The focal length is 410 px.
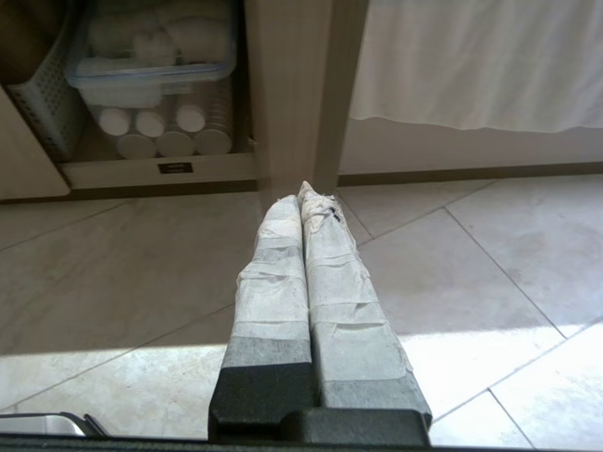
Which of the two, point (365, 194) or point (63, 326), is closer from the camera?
point (63, 326)

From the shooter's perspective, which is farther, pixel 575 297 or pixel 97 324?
pixel 575 297

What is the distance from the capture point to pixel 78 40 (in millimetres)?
737

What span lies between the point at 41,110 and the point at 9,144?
93 millimetres

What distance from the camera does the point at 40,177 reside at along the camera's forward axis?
79.3cm

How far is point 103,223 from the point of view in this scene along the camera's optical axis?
2.862ft

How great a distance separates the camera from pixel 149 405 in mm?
659

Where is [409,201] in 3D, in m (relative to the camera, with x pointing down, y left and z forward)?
(-0.056, -0.243, 0.939)

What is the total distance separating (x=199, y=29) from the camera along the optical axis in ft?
2.57

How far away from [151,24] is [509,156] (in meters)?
0.81

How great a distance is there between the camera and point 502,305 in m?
0.81

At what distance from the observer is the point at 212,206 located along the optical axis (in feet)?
2.99

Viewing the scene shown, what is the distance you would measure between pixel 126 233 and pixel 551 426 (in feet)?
2.85

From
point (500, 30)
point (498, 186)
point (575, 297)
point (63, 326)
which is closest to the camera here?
point (500, 30)

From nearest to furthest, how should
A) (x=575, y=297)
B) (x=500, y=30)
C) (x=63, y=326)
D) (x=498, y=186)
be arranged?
(x=500, y=30) → (x=63, y=326) → (x=575, y=297) → (x=498, y=186)

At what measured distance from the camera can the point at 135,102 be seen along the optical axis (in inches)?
28.92

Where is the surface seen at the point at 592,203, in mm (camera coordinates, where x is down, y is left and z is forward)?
(-51, -655, 962)

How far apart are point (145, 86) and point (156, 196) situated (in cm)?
29.4

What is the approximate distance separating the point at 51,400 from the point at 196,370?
0.25 metres

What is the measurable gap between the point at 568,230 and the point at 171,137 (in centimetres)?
87.8

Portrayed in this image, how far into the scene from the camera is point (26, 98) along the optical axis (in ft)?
2.34

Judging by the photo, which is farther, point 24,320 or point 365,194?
point 365,194

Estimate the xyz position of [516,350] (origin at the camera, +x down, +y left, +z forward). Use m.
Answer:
(0.226, -0.386, 0.758)
